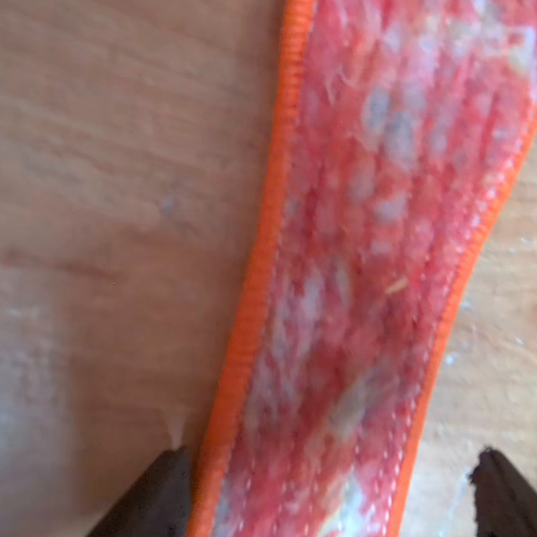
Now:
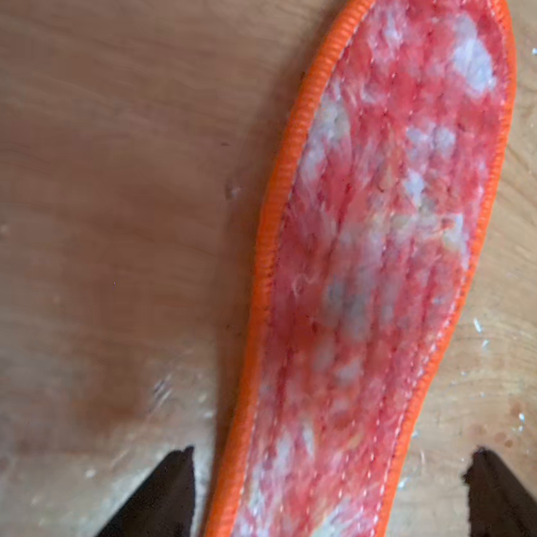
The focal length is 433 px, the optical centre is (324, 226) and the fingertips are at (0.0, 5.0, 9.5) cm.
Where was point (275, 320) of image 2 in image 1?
[305, 126]
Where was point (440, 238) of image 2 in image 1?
[507, 57]
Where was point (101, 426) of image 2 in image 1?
[103, 240]
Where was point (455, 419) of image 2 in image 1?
[513, 293]
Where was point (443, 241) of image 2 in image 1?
[510, 61]
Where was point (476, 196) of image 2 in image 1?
out of view
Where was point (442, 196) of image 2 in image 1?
[510, 3]
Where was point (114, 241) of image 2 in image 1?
[111, 17]
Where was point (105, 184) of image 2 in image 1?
out of view
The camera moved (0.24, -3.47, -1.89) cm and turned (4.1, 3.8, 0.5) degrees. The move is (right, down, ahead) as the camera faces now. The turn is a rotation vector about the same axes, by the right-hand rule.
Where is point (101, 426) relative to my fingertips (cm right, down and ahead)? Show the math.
Same point in image 1: (103, 240)
Lens distortion: small
Without the rotation = (103, 240) rotated by (-4.1, -3.8, -0.5) degrees = (64, 274)
Parallax in y = 274 − 426 = -152 px
Pixels from centre = 274 − 226 = 48 px
Depth = (focal length × move down − pixels from centre × move ahead) / parallax = (433 × (-3.47) − 48 × (-1.89)) / (-152) = (-1502.51 − (-90.72)) / (-152) = -1411.79 / (-152) = 9.3 cm
Right of the camera ≈ -4.8 cm
Down from the camera ≈ 4.0 cm
From the fingertips = (right, down, depth) − fingertips = (-4.8, 4.0, 9.3) − (0.0, 5.0, 9.5) = (-4.8, -1.0, -0.2) cm
Is that point where the fingertips would close? maybe
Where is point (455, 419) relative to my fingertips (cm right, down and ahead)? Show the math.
Same point in image 1: (513, 293)
Lens distortion: small, but non-square pixels can throw off triangulation
Depth by eye ≈ 14.8 cm
Right of the camera ≈ 4.5 cm
Down from the camera ≈ 6.2 cm
From the fingertips = (right, down, depth) − fingertips = (4.5, 6.2, 14.8) − (0.0, 5.0, 9.5) = (4.5, 1.2, 5.3) cm
Is that point where the fingertips would close? no
